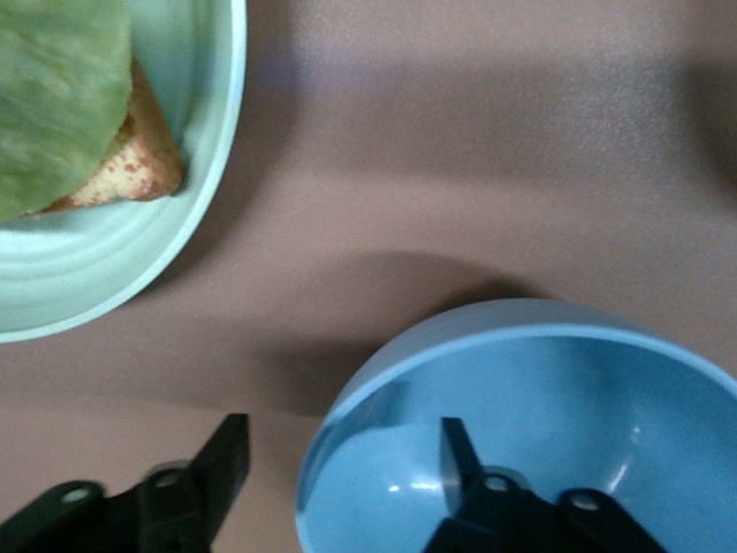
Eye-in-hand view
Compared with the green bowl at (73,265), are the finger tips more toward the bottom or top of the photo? bottom
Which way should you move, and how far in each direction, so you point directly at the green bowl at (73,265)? 0.091 m left, 0.069 m up
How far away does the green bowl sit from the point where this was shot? around 0.151 m
